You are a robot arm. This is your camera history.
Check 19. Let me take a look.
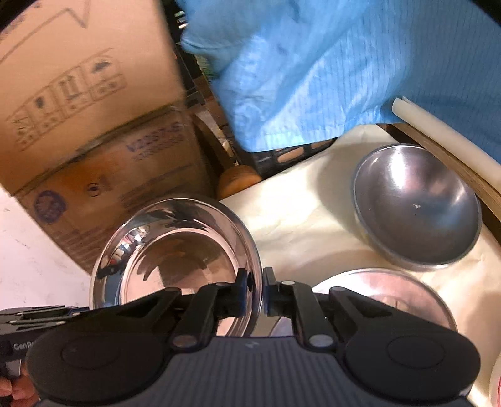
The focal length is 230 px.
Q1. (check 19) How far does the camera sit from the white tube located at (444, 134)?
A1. 13.8 cm

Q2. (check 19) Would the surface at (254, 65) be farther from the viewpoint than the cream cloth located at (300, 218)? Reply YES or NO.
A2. NO

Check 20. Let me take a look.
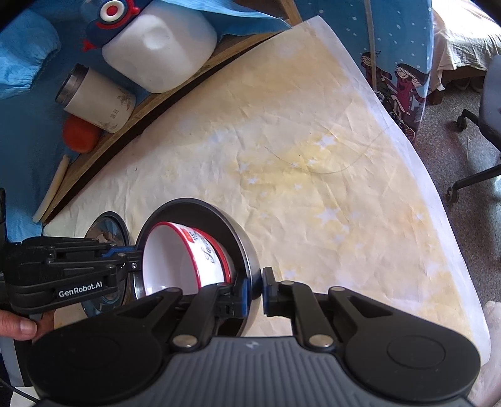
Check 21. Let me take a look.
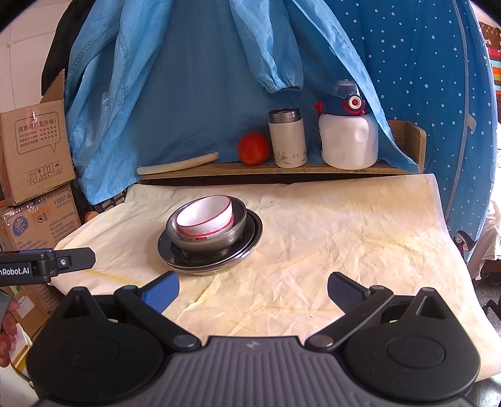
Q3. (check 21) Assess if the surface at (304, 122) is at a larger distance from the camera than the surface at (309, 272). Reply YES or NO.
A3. YES

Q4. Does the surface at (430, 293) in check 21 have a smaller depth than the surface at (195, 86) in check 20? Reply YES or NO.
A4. YES

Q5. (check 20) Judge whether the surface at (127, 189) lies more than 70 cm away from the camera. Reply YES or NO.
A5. NO

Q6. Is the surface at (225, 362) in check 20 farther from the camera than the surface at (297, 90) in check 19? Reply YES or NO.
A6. NO

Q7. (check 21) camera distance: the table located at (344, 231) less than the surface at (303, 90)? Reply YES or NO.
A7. YES

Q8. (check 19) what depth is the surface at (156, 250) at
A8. 19.1 cm

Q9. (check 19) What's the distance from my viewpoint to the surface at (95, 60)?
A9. 10.0 cm

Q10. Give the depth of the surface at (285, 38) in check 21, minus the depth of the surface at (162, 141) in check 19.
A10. 12.5 cm

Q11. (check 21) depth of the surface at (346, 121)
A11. 33.5 cm

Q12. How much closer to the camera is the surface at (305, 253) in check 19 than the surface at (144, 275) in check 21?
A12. 12.2 cm

